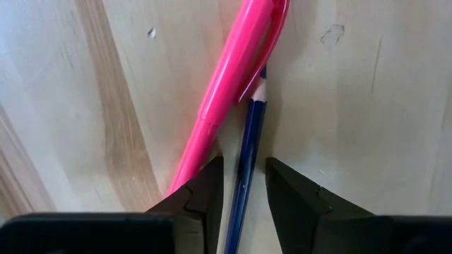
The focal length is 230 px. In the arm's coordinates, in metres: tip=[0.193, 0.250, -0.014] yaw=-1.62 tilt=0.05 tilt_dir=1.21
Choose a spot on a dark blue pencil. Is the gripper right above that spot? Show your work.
Dark blue pencil: at (246, 159)
Where the gripper would land: (248, 168)
Gap right in the image ≈ -0.001 m
Gap up in the image ≈ 0.008 m
Image right, in the arm's axes = (cos(yaw), sin(yaw)) = (cos(-1.62), sin(-1.62)) = (-0.049, -0.999)
Image up, in the arm's axes = (-sin(yaw), cos(yaw)) = (0.999, -0.049)
Move = gap right · image right + gap up · image up = -0.001 · (-0.049, -0.999) + 0.008 · (0.999, -0.049) = (0.008, 0.001) m
New position = tip + move = (0.193, 0.250) + (0.008, 0.001) = (0.201, 0.251) m
Distance to move = √(0.008² + 0.001²) = 0.008 m
Lined up (within 0.02 m)? 0.008 < 0.02, so yes
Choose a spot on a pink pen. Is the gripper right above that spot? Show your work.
Pink pen: at (227, 85)
Where the gripper would land: (248, 168)
Gap right in the image ≈ -0.010 m
Gap up in the image ≈ 0.041 m
Image right, in the arm's axes = (cos(yaw), sin(yaw)) = (cos(-1.62), sin(-1.62)) = (-0.049, -0.999)
Image up, in the arm's axes = (-sin(yaw), cos(yaw)) = (0.999, -0.049)
Move = gap right · image right + gap up · image up = -0.010 · (-0.049, -0.999) + 0.041 · (0.999, -0.049) = (0.041, 0.008) m
New position = tip + move = (0.193, 0.250) + (0.041, 0.008) = (0.234, 0.258) m
Distance to move = √(0.041² + 0.008²) = 0.042 m
Lined up (within 0.02 m)? 0.042 ≥ 0.02, so no
